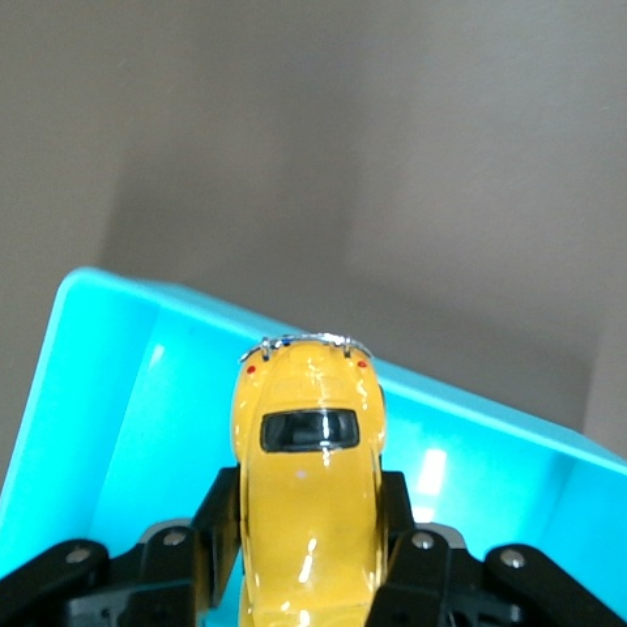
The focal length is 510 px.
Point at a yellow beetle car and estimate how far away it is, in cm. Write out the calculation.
Location: (308, 412)
Edges: (241, 481), (381, 480)
Apparent size = √((381 − 241)² + (481 − 480)²) = 140 px
Physical size ≈ 3.9 cm
Depth = focal length × physical size / apparent size = 510 × 3.9 / 140 = 14.2 cm
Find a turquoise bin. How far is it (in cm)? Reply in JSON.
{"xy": [123, 447], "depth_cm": 35.0}
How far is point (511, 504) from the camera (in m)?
0.339
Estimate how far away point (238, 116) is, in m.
0.324
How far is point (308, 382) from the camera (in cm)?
14.6
